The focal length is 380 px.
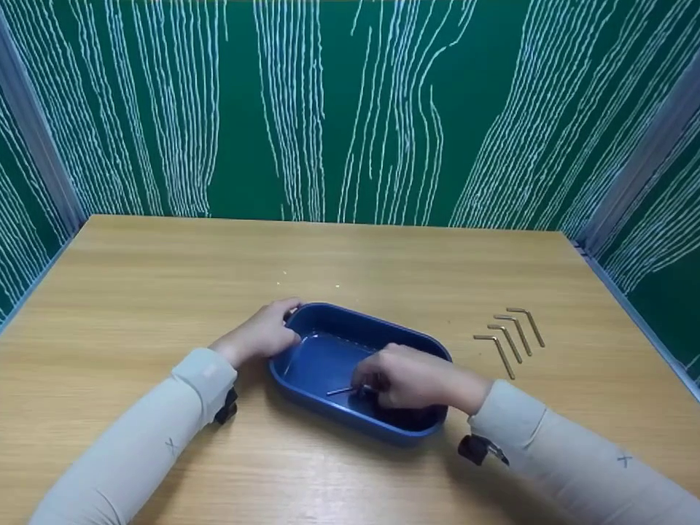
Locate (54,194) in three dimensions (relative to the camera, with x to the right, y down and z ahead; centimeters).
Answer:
(-64.4, -14.9, 75.8)

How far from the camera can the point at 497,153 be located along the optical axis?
83.0cm

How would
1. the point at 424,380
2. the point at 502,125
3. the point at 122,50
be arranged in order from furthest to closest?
the point at 502,125 > the point at 122,50 > the point at 424,380

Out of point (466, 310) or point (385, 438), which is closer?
point (385, 438)

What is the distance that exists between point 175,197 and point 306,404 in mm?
558

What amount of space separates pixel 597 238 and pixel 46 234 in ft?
4.061

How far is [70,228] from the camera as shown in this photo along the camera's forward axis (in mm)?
816

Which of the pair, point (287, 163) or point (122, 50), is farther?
point (287, 163)

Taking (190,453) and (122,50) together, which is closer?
(190,453)

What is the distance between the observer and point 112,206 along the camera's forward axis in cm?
82.8

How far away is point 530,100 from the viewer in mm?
761

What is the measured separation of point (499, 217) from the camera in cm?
94.5

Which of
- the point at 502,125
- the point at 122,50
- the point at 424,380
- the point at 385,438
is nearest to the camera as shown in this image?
the point at 424,380

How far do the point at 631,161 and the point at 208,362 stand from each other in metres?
0.908

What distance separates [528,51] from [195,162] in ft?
2.113

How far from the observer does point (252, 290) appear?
703 mm

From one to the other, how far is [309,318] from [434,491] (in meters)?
0.282

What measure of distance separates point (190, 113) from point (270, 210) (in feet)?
0.872

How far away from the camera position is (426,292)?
763 mm

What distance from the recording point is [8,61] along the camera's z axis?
60.1cm

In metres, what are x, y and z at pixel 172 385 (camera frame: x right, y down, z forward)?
(-0.204, 0.142, 0.416)

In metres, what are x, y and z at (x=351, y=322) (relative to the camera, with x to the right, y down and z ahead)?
(0.002, 0.094, 0.608)

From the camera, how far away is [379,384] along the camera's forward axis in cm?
55.9
